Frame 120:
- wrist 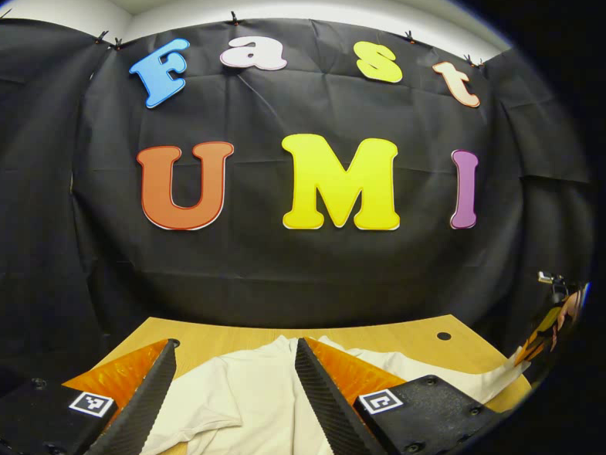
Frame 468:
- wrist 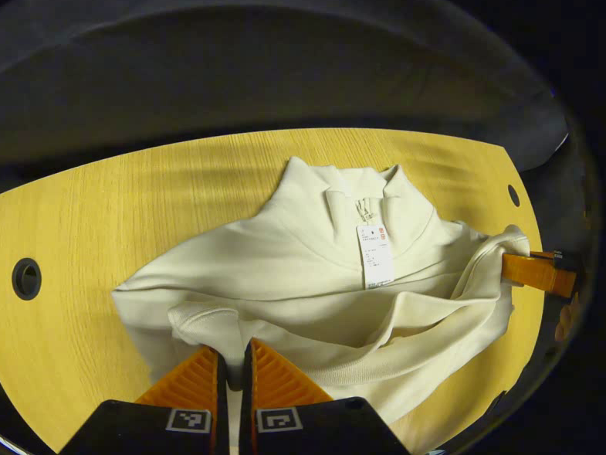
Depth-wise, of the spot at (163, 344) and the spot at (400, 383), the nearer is the spot at (163, 344).
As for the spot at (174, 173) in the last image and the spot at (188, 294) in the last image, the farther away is the spot at (174, 173) in the last image.
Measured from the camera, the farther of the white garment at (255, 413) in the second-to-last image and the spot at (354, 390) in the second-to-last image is the white garment at (255, 413) in the second-to-last image.
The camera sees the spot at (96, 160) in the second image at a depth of 0.18m.
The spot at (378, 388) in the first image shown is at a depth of 0.08m.
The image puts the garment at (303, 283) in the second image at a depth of 0.20m.
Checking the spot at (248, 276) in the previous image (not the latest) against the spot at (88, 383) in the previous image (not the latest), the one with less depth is the spot at (88, 383) in the previous image (not the latest).
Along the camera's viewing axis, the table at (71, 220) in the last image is 0.15m out.
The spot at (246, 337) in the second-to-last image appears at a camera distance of 0.60m.
